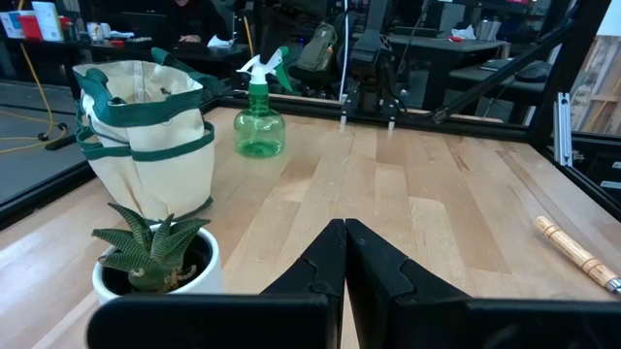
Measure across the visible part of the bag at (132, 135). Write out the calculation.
Real size ≈ 12.4 cm
Edges: (77, 137), (213, 133)
Apparent size = √((213 - 77)² + (137 - 133)²) = 136 px
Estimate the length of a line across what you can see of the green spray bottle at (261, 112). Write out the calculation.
Real size ≈ 14.9 cm
Edges: (259, 157), (265, 64)
Apparent size = √((265 - 259)² + (157 - 64)²) = 93 px
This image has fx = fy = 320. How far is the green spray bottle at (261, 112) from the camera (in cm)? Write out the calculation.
Distance = focal length × real size / apparent size = 320 × 14.9 / 93 = 51.3 cm
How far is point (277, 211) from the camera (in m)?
0.397
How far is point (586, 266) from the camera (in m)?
0.334
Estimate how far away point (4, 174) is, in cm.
212.2
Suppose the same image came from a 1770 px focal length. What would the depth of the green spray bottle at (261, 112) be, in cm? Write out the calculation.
Distance = focal length × real size / apparent size = 1770 × 14.9 / 93 = 283.6 cm
